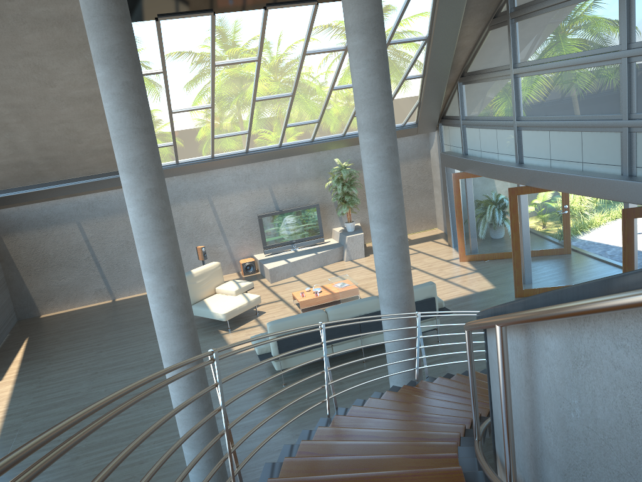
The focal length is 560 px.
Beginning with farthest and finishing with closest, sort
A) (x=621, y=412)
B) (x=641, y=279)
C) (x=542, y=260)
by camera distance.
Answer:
(x=542, y=260) > (x=621, y=412) > (x=641, y=279)

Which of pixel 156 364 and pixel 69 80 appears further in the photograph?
pixel 156 364

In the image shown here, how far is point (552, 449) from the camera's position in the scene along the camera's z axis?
6.34 ft

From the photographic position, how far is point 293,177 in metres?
14.0

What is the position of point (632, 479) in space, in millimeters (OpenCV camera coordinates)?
(822, 629, 1469)

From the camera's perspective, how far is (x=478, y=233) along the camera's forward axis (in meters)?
12.0

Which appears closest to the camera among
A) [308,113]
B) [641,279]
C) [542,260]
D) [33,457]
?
[641,279]

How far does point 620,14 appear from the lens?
7092 millimetres

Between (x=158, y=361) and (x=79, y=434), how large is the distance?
8746 mm

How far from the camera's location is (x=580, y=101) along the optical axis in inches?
319

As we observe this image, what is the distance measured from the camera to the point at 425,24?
31.0ft

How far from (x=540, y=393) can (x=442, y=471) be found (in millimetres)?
929

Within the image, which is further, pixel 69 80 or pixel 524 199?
pixel 524 199

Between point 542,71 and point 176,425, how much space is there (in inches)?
298

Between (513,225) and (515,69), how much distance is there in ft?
8.68

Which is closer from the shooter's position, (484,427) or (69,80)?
(484,427)

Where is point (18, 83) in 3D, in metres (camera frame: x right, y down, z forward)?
(-4.45, -2.31, 8.17)

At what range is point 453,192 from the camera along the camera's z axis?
11912 mm

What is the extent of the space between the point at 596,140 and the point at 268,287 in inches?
287

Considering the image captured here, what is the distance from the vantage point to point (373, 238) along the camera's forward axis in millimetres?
5814

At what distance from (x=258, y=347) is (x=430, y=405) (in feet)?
12.2

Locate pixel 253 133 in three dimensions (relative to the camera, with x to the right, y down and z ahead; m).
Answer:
(-1.41, -2.24, 11.63)

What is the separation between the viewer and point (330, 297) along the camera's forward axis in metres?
10.7
